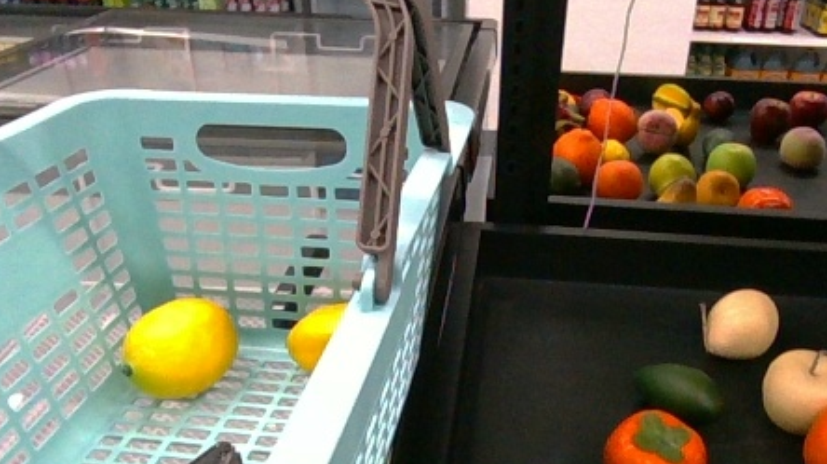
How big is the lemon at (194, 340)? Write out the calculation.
Physical size ≈ 7.6 cm
Endpoints: (133, 378), (232, 318)
Size in the image = √((232 − 133)² + (378 − 318)²) = 116 px
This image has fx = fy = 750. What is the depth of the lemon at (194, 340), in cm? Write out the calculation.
Distance from the camera = focal length × physical size / size in the image = 750 × 7.6 / 116 = 49.1 cm
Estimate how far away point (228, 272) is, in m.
0.551
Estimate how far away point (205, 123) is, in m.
0.500
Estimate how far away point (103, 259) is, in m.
0.511
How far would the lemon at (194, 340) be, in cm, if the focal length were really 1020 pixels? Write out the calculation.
Distance from the camera = focal length × physical size / size in the image = 1020 × 7.6 / 116 = 66.8 cm
